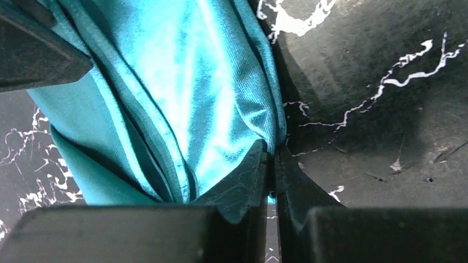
Is the cloth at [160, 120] left or right of the gripper, and by how much? Report lengths in cm. -> left: 5.8 centimeters
tcp to the cloth along the approach axis, how far
Report lengths in cm. -> ~2.1 centimeters
